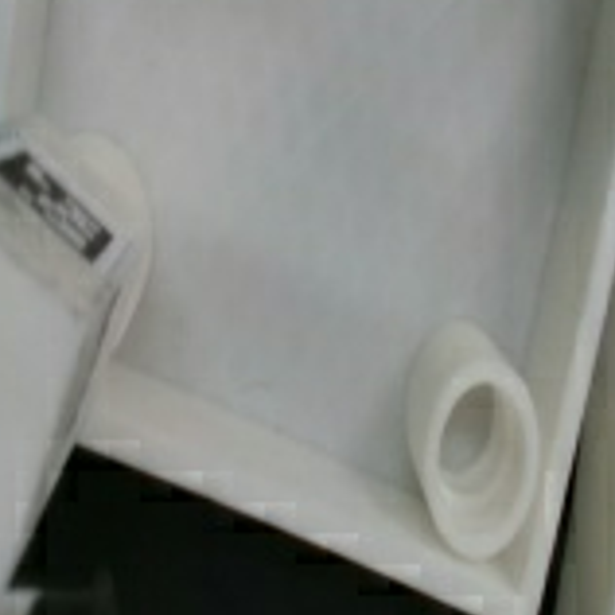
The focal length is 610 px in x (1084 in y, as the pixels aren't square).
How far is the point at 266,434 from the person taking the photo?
0.19 m

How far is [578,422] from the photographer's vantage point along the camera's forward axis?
0.17 m

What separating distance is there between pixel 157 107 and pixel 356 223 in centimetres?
6.1

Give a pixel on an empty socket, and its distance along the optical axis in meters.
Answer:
[469,430], 0.188 meters

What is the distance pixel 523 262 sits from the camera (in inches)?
7.42

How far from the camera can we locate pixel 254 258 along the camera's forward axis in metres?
0.18

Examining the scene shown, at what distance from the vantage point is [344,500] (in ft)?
0.57

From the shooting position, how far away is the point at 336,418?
191 mm

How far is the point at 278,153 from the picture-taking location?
0.18 metres

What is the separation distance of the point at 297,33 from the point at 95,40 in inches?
2.22

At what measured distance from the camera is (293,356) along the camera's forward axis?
188mm

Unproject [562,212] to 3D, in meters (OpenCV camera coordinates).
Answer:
(0.077, -0.016, 0.183)

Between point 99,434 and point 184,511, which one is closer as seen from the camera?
point 99,434

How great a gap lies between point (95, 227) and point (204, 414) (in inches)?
2.37

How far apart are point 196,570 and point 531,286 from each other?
0.384ft

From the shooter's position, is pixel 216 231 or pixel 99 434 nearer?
pixel 99 434

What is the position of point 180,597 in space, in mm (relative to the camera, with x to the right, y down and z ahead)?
(-40, 52, 199)
